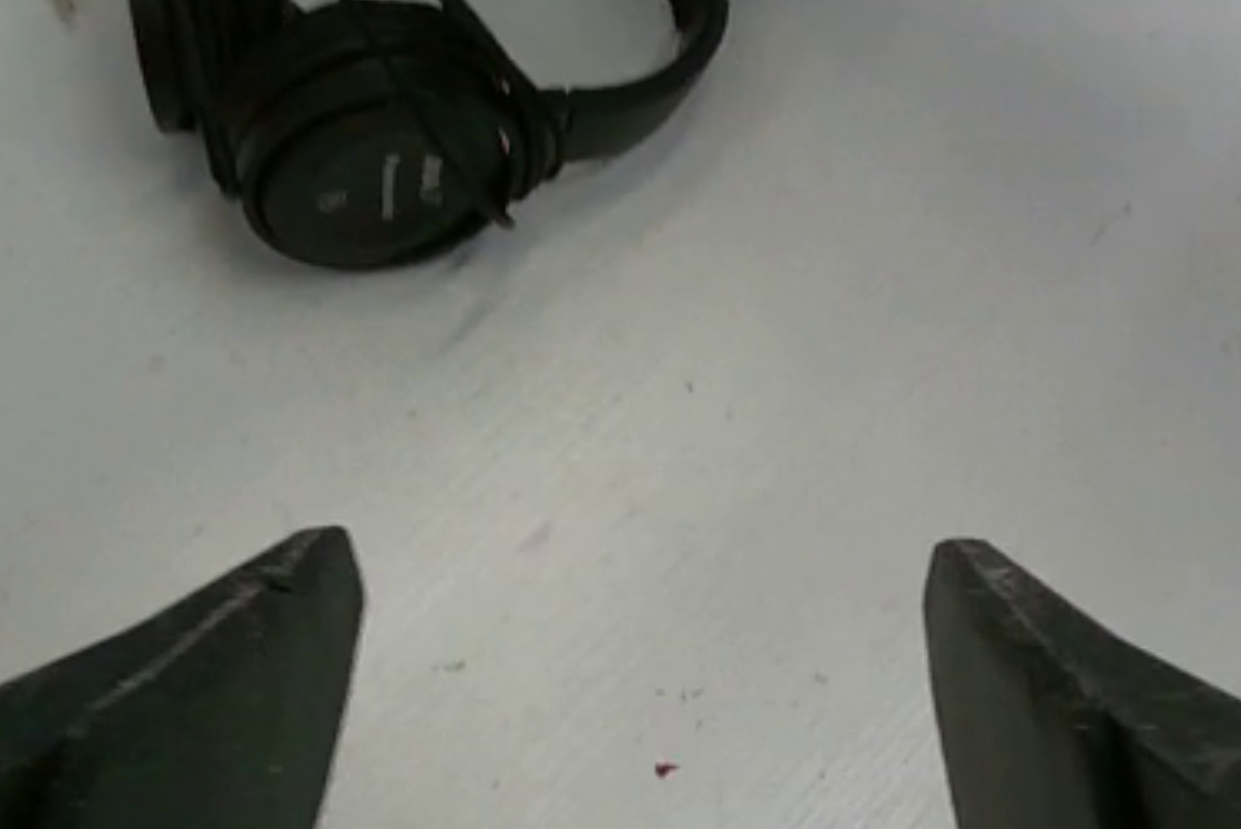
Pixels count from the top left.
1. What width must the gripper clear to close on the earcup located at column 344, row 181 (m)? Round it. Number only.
0.06
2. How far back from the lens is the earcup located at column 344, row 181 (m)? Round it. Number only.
0.30
